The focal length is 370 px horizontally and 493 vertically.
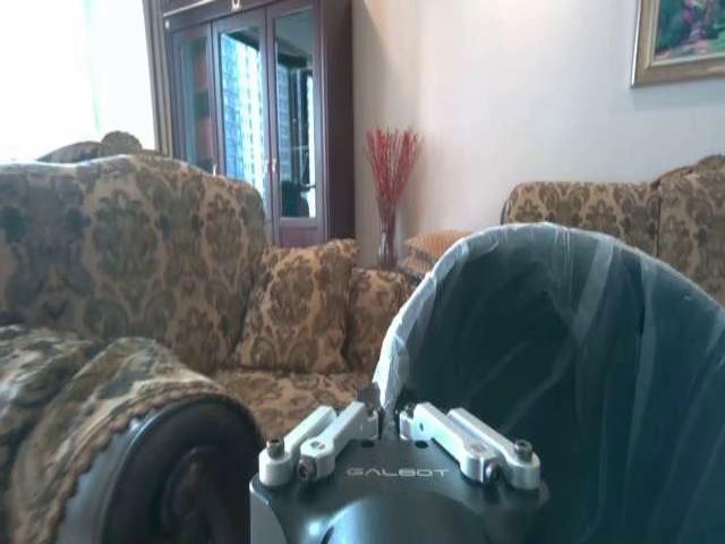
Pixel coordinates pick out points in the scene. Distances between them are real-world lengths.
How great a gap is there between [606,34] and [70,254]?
2.69 meters

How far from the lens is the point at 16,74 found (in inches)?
94.04

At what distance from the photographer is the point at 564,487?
0.844 ft

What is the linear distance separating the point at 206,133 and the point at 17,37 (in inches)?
46.69

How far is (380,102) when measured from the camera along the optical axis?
2791 millimetres

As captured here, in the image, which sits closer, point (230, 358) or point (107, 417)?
point (107, 417)

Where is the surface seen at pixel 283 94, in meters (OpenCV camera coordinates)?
(-0.618, -0.967, 2.669)

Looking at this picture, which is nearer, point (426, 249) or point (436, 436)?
point (436, 436)

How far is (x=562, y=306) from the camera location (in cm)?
25.1

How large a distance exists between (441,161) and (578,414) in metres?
2.50

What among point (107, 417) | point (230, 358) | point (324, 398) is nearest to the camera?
point (107, 417)

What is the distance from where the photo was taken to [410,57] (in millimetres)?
2665

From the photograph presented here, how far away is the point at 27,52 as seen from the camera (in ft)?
7.97

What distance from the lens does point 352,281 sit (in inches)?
55.26

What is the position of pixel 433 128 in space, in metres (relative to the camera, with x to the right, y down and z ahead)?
(0.460, -0.774, 2.643)

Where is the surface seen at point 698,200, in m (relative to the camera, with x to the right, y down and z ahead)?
(1.654, -0.271, 1.846)

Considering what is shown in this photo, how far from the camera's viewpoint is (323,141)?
254.2cm

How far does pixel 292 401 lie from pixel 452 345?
88.3 centimetres

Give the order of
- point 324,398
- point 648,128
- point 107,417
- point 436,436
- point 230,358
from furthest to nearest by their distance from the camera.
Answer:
point 648,128 > point 230,358 > point 324,398 > point 107,417 > point 436,436

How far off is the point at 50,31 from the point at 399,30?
7.931 feet

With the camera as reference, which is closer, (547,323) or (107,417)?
(547,323)

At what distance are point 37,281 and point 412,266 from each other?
1806 millimetres

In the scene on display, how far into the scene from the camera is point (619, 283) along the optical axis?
237 millimetres
